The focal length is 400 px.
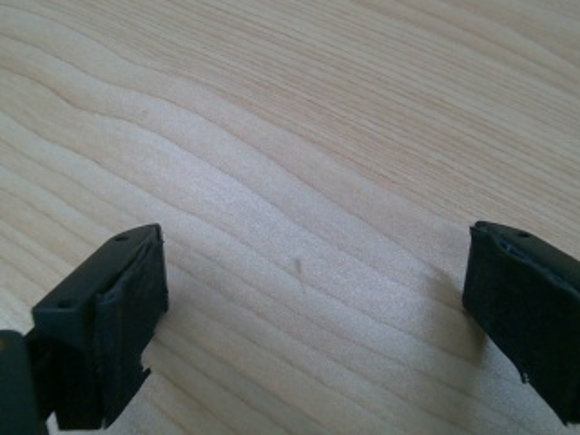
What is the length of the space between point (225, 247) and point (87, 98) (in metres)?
0.08

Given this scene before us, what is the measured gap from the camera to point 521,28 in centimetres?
16.0

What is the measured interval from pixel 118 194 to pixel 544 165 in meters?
0.13

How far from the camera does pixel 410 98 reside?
0.459ft

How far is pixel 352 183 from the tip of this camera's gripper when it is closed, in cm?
2.3

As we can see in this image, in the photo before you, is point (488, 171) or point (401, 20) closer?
point (488, 171)

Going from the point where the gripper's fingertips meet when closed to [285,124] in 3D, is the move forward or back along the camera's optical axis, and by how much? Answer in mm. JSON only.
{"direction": "forward", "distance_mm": 20}

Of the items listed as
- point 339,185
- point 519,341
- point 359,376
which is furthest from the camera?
point 339,185

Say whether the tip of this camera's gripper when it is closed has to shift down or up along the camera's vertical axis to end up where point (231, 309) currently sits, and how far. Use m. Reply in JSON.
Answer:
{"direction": "down", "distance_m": 0.017}

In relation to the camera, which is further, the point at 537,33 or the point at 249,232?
the point at 537,33

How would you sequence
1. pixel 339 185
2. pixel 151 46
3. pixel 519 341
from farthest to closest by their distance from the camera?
pixel 151 46 → pixel 339 185 → pixel 519 341

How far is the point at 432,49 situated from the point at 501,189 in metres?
0.06

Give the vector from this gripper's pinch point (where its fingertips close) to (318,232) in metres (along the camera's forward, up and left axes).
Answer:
(0.001, 0.002, -0.001)

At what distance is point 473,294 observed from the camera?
0.10 metres

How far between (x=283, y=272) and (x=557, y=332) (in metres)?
0.06

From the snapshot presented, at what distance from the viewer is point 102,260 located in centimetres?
7.0

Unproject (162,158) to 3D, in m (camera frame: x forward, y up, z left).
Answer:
(0.125, 0.019, 0.041)

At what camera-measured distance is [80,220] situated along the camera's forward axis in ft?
0.37

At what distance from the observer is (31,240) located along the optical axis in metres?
0.11

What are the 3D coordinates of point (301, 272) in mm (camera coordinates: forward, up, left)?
(107, -15, -3)

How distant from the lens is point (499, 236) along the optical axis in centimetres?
8.0

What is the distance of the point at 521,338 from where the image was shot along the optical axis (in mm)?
74

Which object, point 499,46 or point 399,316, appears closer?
point 399,316

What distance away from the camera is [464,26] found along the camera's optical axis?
160mm

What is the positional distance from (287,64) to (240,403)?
0.378 feet

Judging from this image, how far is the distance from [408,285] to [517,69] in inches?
3.94

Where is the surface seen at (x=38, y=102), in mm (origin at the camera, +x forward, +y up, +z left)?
(135, 40, 88)
